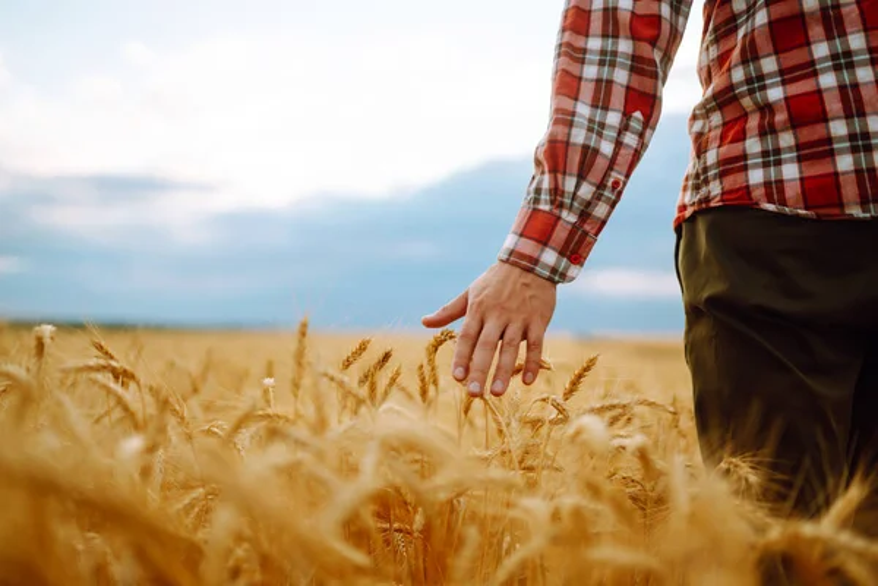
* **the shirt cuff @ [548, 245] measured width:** 0.1 m
